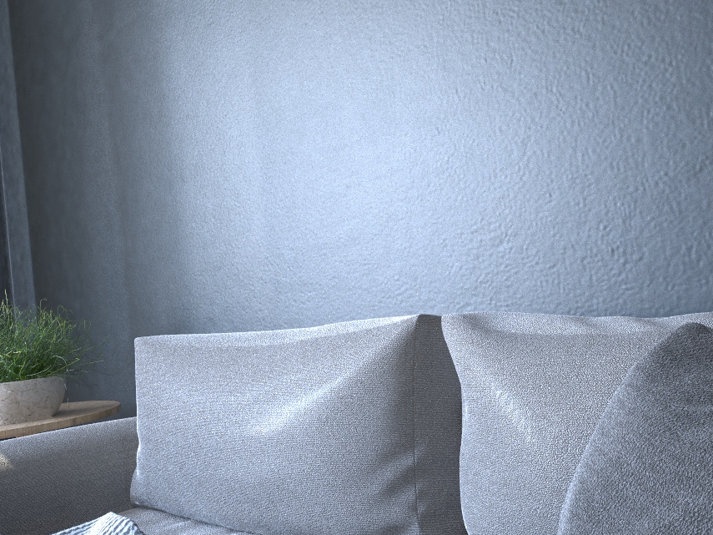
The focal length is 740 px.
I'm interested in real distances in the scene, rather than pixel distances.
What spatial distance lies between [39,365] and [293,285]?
732 millimetres

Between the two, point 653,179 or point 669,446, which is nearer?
point 669,446

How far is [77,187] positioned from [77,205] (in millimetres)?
62

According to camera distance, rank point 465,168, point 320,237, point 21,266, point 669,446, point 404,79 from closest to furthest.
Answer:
point 669,446 → point 465,168 → point 404,79 → point 320,237 → point 21,266

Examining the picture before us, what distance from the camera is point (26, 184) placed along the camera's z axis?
110 inches

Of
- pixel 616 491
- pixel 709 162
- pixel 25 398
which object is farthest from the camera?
pixel 25 398

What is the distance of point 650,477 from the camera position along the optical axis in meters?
0.61

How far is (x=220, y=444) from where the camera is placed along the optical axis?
1333 mm

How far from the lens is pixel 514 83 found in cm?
135

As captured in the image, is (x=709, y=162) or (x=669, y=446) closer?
(x=669, y=446)

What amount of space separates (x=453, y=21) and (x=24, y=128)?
6.42 ft

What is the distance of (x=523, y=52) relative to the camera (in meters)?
1.34

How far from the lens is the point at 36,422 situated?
1.87 m

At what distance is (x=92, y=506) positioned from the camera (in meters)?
1.61

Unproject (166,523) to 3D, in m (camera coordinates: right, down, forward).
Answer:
(-0.39, 0.52, 1.49)

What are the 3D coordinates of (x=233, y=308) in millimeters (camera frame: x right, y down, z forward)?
(-323, 108, 1949)

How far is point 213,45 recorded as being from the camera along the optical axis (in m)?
1.97

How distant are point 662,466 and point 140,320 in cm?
190

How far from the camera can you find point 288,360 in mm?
1301

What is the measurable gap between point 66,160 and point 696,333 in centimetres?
227

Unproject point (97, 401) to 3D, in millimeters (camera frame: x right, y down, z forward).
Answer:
(-800, 413, 2286)

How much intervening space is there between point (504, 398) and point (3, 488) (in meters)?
1.11

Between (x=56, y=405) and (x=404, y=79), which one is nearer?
(x=404, y=79)
